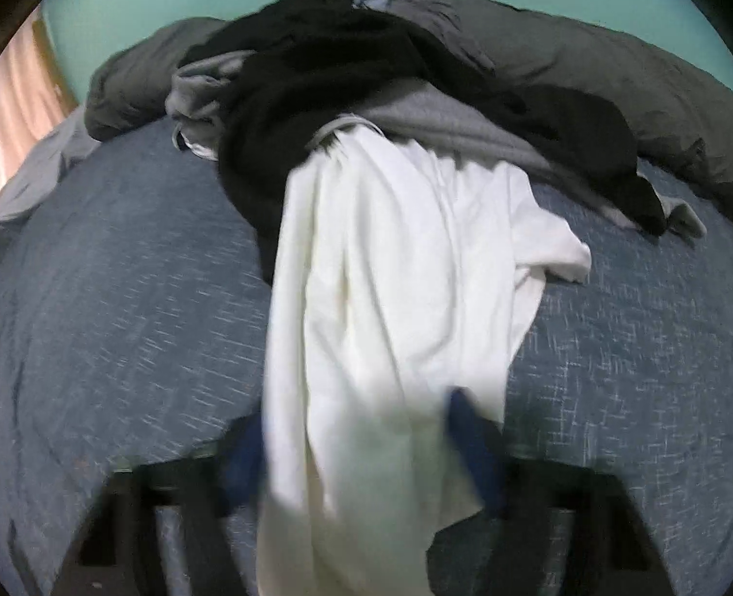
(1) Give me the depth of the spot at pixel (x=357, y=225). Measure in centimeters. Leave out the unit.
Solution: 13.4
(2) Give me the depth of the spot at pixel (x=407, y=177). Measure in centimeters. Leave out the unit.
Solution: 15.0
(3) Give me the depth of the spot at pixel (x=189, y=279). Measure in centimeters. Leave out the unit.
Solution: 18.1
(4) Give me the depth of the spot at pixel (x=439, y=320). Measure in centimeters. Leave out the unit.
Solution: 12.2
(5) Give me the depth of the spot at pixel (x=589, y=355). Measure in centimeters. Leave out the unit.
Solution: 15.2
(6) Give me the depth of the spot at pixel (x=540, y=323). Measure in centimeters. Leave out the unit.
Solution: 16.9
